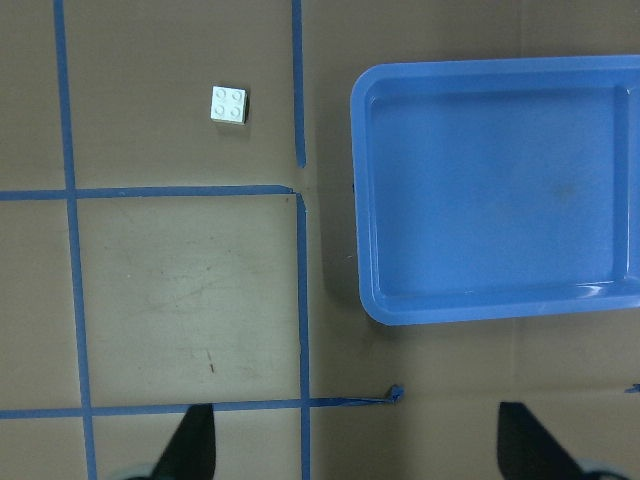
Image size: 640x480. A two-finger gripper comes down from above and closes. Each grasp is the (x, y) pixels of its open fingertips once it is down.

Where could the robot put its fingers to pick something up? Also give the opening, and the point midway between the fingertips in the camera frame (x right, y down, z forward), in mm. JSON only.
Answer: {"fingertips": [[202, 103], [256, 110]], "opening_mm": 55, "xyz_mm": [-97, -141, 482]}

